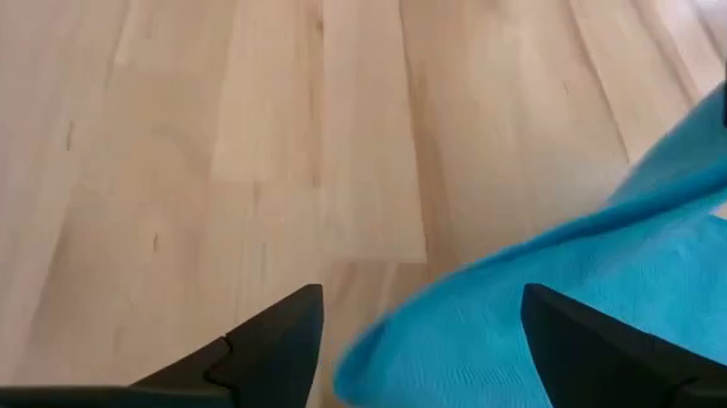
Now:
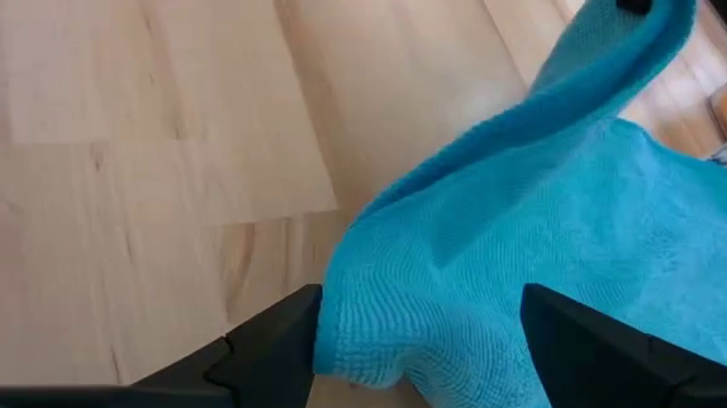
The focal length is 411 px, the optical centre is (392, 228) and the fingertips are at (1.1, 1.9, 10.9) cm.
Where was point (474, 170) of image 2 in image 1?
[550, 251]
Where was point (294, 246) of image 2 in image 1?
[382, 289]
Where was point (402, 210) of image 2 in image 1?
[476, 277]
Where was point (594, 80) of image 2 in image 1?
[685, 186]
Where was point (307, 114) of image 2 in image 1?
[416, 179]
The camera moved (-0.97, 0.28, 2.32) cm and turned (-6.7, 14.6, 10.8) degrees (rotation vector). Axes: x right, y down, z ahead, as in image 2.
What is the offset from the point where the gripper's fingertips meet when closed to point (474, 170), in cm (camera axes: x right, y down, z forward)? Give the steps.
In image 1: (550, 251)
Lens distortion: small
Corrected for the turn = (550, 251) rotated by (6.7, -14.6, -10.8) degrees = (436, 184)
Disparity in x = 436 − 474 = -38 px
Pixels from centre = 436 − 392 = 44 px
Depth = (focal length × move right − pixels from centre × move ahead) / disparity = (411 × (-0.97) − 44 × 2.32) / (-38) = (-398.67 − 102.08) / (-38) = -500.75 / (-38) = 13.2 cm
Right of the camera = (x − centre x) × depth / focal length = (474 − 392) × 13.2 / 411 = 2.6 cm
Down from the camera = (y − centre y) × depth / focal length = (170 − 228) × 13.2 / 411 = -1.9 cm
Offset = (right, down, depth) − fingertips = (2.6, -1.9, 13.2) − (1.1, 1.9, 10.9) = (1.5, -3.8, 2.3) cm
Between the fingers? no
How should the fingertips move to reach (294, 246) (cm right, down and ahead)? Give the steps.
In image 1: (382, 289)
Lens distortion: small
Corrected for the turn = (382, 289) rotated by (6.7, -14.6, -10.8) degrees = (283, 253)
Disparity in x = 283 − 294 = -11 px
Pixels from centre = 283 − 392 = -109 px
Depth = (focal length × move right − pixels from centre × move ahead) / disparity = (411 × (-0.97) − (-109) × 2.32) / (-11) = (-398.67 − (-252.88)) / (-11) = -145.79 / (-11) = 13.3 cm
Right of the camera = (x − centre x) × depth / focal length = (294 − 392) × 13.3 / 411 = -3.2 cm
Down from the camera = (y − centre y) × depth / focal length = (246 − 228) × 13.3 / 411 = 0.6 cm
Offset = (right, down, depth) − fingertips = (-3.2, 0.6, 13.3) − (1.1, 1.9, 10.9) = (-4.3, -1.3, 2.4) cm
Between the fingers? no
